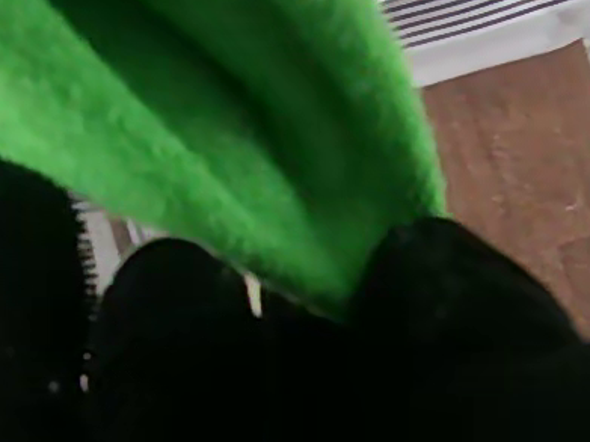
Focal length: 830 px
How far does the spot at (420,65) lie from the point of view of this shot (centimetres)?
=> 56.3
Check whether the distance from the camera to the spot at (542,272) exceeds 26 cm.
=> Yes.
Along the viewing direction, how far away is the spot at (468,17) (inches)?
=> 22.5
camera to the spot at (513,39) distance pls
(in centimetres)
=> 57.9
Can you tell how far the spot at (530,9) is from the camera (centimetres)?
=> 58.0
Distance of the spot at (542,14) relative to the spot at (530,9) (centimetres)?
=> 0.9
